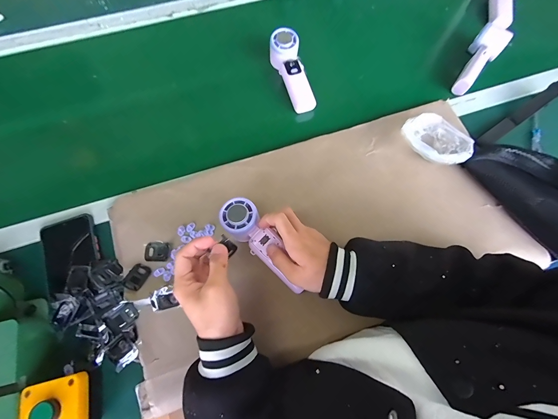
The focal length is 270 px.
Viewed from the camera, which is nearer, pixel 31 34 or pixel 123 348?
pixel 123 348

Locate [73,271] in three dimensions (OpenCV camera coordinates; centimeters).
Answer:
(-30.7, 9.3, 40.8)

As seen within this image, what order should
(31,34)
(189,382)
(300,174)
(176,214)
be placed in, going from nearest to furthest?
(189,382), (176,214), (300,174), (31,34)

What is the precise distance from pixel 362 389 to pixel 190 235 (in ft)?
1.027

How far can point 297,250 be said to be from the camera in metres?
0.353

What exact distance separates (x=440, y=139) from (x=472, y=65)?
0.180 metres

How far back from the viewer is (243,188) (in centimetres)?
46.9

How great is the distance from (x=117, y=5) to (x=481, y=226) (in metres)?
0.875

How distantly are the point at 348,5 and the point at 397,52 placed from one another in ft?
0.542

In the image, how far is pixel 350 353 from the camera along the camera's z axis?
1.021ft

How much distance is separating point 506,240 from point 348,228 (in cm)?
25.7

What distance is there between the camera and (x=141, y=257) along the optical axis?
422 mm

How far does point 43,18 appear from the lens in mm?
598

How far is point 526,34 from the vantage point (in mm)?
838

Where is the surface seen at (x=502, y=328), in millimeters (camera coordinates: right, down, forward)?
(193, 102, 236)

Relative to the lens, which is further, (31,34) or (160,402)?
(31,34)

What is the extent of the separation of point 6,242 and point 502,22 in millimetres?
1037

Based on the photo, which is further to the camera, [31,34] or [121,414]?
[31,34]

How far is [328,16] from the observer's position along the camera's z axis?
2.296ft

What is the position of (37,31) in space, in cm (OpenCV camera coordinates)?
(-51.4, -37.9, 58.3)

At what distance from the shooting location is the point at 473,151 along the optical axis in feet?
1.517

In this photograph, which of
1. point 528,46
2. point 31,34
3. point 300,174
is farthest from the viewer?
point 528,46

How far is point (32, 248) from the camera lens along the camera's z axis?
42.7 cm
